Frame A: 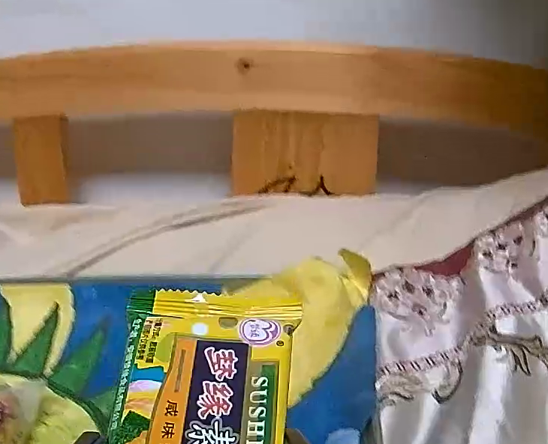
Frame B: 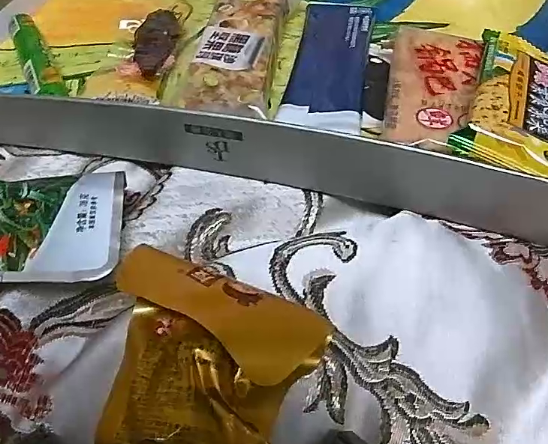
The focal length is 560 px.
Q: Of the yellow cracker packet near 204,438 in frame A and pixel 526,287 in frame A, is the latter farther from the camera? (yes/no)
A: yes
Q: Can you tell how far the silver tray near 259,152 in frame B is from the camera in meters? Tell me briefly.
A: The camera is 0.225 m from the silver tray near 259,152 in frame B.
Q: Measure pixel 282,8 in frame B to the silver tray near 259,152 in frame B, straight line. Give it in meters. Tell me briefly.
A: 0.110 m or so.
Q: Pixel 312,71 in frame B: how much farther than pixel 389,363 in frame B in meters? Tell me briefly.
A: About 0.109 m further away.
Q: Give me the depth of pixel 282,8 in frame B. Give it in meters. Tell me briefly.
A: 0.289 m.
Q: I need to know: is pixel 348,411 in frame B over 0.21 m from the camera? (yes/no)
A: no
